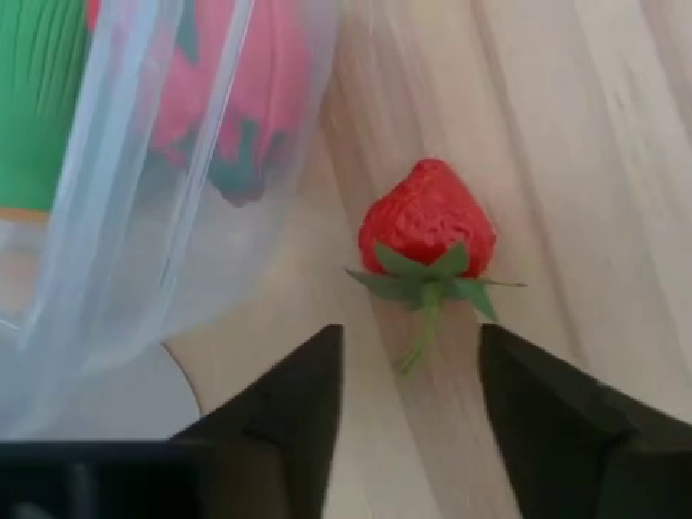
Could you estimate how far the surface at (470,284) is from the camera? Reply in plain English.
From where the picture was taken, the surface at (470,284) is about 10.4 cm away.
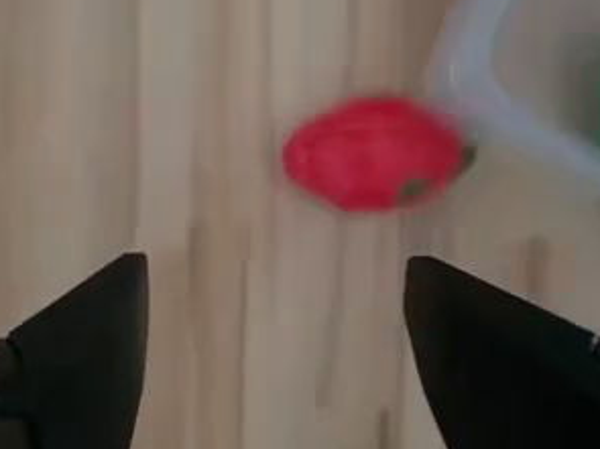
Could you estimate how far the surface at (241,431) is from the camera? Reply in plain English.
From where the picture was taken, the surface at (241,431) is about 27.4 cm away.
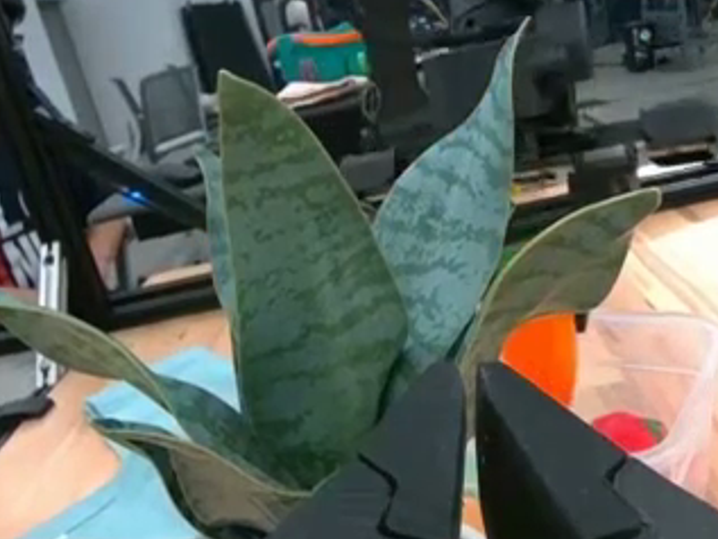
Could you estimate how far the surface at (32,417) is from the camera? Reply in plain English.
From where the picture was taken, the surface at (32,417) is about 64.2 cm away.
